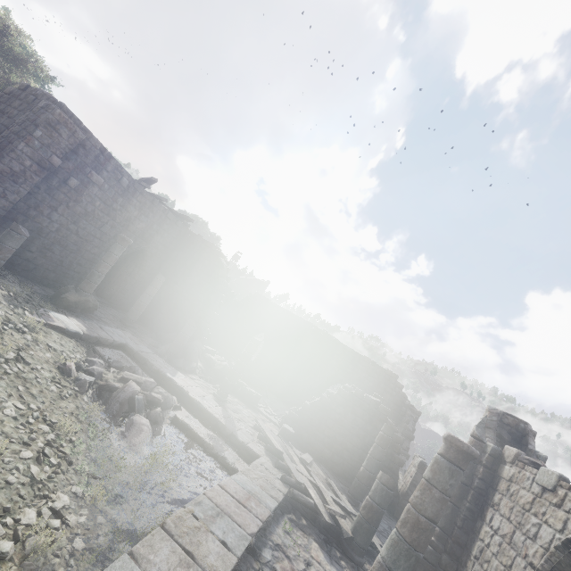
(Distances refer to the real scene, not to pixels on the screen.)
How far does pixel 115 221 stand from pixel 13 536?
49.0ft

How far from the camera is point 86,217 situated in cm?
1408

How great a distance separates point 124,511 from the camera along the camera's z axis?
498 centimetres

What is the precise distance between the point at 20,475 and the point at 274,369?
72.8 ft

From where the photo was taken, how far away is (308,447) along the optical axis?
14461mm

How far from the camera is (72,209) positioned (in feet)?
43.9

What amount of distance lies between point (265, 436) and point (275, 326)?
16441 millimetres

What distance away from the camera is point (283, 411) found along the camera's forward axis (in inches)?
784

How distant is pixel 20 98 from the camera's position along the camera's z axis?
12.2m

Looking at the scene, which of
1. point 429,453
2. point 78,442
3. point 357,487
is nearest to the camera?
point 78,442

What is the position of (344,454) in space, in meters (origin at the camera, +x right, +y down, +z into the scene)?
(2.92, 8.33, 14.07)

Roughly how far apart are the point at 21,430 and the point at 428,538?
23.6ft

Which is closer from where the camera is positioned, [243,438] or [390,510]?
[243,438]

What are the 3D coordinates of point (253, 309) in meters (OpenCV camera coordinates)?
(-3.10, 2.31, 27.94)

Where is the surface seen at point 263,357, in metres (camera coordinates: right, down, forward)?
(-2.00, 6.58, 26.17)

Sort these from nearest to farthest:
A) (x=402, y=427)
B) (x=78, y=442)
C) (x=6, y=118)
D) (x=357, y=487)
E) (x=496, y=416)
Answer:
(x=78, y=442) → (x=496, y=416) → (x=357, y=487) → (x=6, y=118) → (x=402, y=427)

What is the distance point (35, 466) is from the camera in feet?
14.6

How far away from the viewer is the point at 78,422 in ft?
20.1

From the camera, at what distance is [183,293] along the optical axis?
742 inches

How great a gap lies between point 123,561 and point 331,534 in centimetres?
673

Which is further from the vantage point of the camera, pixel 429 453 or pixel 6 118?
pixel 429 453

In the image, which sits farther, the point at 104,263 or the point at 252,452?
the point at 104,263

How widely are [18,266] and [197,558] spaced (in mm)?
14383
